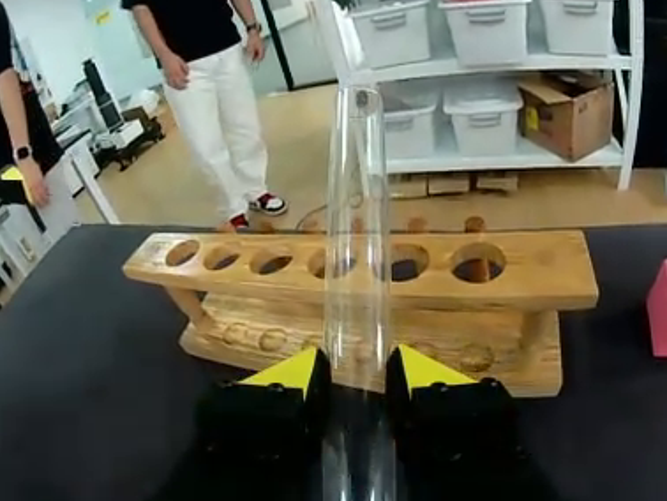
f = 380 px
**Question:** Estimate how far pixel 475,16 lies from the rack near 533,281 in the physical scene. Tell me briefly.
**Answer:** About 1.130 m, straight-line.

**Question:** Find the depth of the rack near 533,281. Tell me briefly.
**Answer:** Depth: 0.118 m.

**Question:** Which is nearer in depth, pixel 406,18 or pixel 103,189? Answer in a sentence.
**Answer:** Pixel 406,18 is nearer.

